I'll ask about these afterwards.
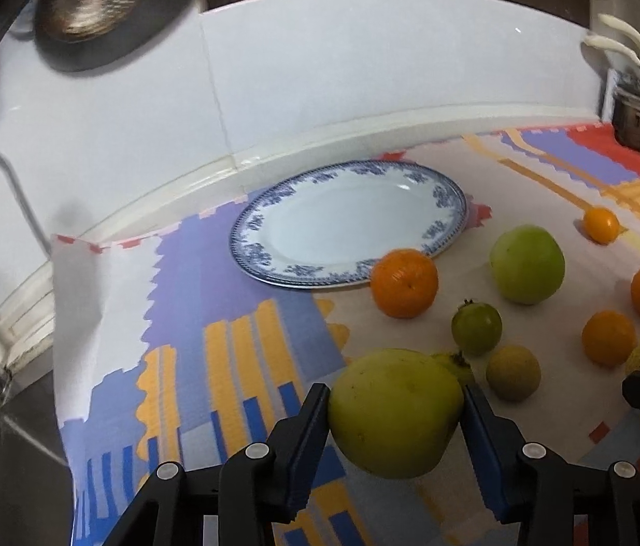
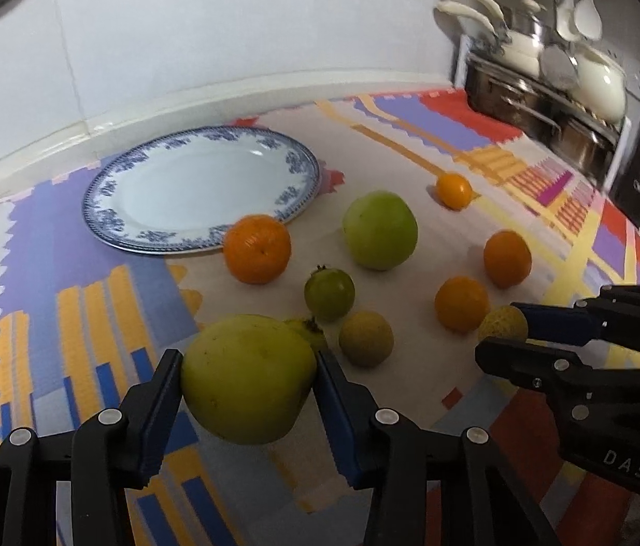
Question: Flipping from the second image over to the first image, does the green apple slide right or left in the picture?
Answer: Right

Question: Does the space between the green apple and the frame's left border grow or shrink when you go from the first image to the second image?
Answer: Shrink

